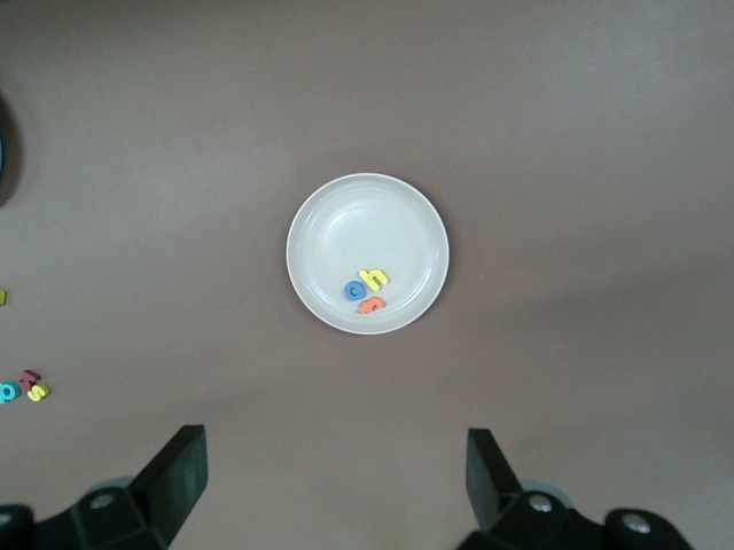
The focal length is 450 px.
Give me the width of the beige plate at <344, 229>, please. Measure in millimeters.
The estimated width of the beige plate at <344, 229> is 199 millimeters.
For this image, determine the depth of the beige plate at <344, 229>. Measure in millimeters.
The beige plate at <344, 229> sits 556 millimeters from the camera.
